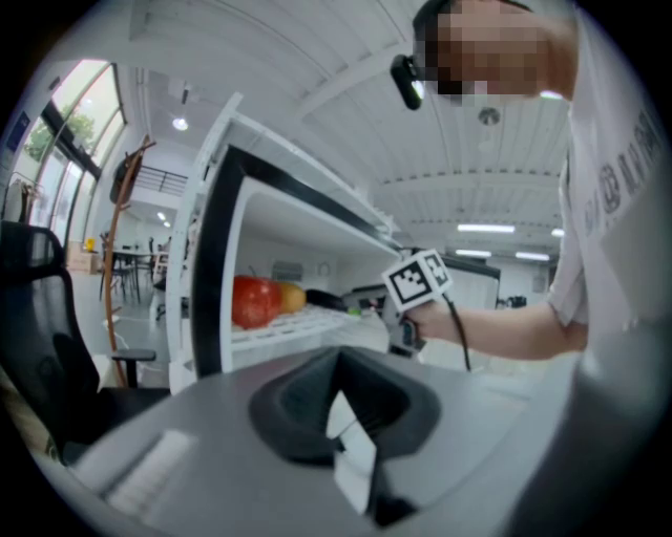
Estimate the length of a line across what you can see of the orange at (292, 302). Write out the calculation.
Physical span: about 5.3 cm
Edges: (291, 284), (294, 313)
Span in pixels = sqrt((294 - 291)^2 + (313 - 284)^2) = 29 px
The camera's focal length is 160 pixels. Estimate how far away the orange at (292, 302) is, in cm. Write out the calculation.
Distance = focal length * physical span / span in pixels = 160 * 5.3 / 29 = 29.2 cm
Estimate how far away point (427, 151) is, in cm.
163.9
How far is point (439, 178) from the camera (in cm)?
201.5
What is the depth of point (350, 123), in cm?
145.3
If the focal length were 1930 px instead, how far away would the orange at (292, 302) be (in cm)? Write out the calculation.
Distance = focal length * physical span / span in pixels = 1930 * 5.3 / 29 = 352.7 cm
